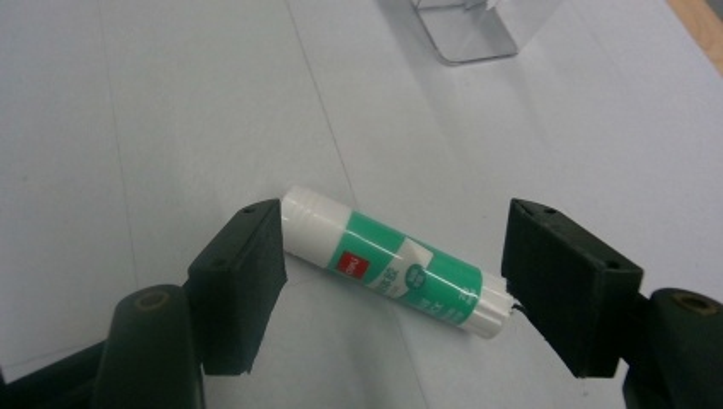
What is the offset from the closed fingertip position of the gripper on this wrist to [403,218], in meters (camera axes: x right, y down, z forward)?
(0.011, -0.002, 0.059)

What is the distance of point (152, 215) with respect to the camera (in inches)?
5.76

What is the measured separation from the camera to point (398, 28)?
0.699 ft

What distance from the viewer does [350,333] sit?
147 millimetres

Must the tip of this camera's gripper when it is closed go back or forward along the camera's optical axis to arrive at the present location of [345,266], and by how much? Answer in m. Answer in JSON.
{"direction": "forward", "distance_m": 0.026}

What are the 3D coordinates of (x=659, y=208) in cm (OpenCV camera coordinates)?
(17.1, 0.2, 20.9)

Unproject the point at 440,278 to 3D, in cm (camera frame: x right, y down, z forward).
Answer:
(3.0, 2.7, 13.8)

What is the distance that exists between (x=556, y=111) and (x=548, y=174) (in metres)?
0.046

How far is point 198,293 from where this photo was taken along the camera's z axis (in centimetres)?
6.8

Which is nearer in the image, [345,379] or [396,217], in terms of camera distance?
[345,379]

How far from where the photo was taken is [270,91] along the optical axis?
7.03 inches

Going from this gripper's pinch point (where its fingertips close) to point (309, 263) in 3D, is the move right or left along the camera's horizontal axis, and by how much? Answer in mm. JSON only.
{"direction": "left", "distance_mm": 30}

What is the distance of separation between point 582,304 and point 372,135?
128 mm

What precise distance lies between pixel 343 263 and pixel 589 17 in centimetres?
25.9

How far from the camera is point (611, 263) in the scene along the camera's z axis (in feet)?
0.228

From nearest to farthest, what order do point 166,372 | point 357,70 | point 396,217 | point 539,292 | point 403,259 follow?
point 166,372, point 539,292, point 403,259, point 396,217, point 357,70

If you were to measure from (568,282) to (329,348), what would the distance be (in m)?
0.096

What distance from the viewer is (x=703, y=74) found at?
265mm

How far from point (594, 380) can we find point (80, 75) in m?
0.264

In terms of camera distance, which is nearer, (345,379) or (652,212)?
(345,379)

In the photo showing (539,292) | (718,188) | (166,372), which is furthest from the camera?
(718,188)

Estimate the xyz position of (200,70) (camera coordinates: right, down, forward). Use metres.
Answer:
(-0.075, -0.064, 0.174)

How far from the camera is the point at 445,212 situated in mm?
177

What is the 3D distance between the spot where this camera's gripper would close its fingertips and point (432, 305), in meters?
0.045

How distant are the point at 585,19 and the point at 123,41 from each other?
288 mm

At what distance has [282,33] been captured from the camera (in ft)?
0.634
